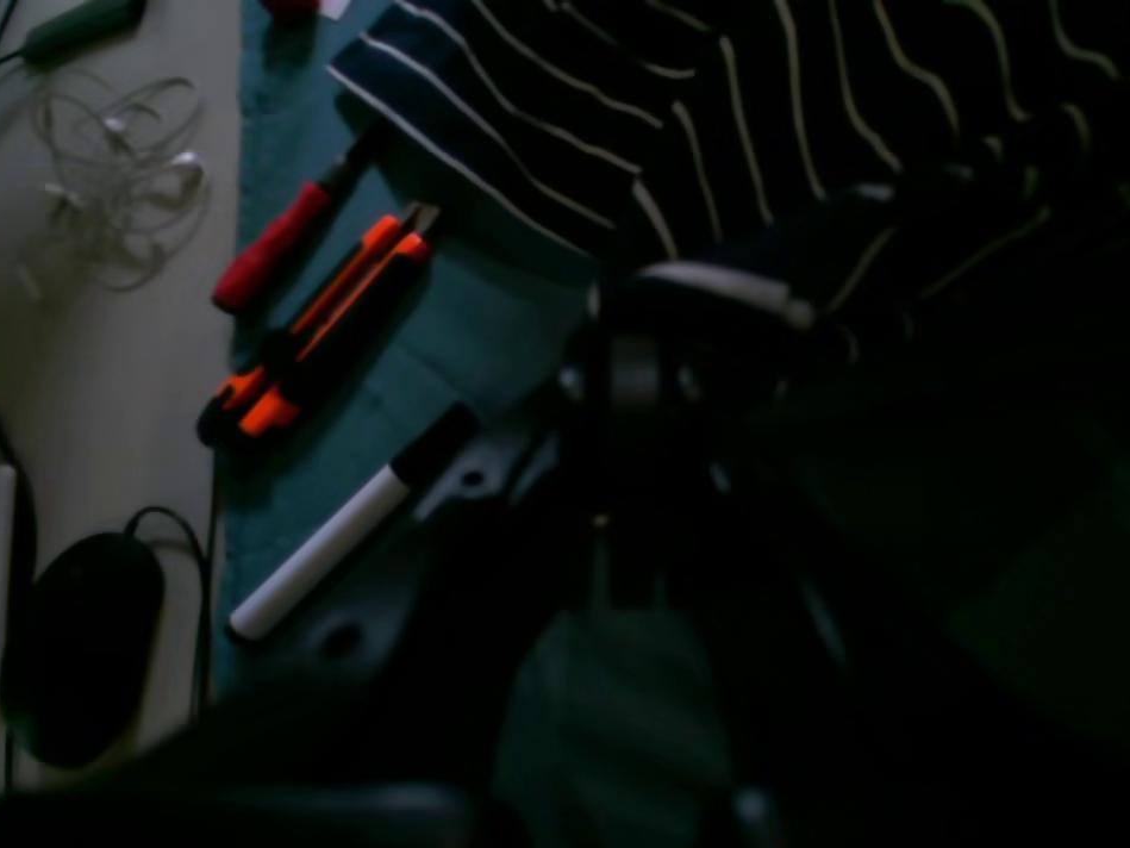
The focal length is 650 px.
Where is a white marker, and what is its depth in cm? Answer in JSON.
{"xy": [291, 591], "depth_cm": 28.0}
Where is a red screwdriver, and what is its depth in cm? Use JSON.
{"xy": [249, 275], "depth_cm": 33.2}
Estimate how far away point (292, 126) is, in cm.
36.8
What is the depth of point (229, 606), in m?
0.305
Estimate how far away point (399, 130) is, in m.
0.336
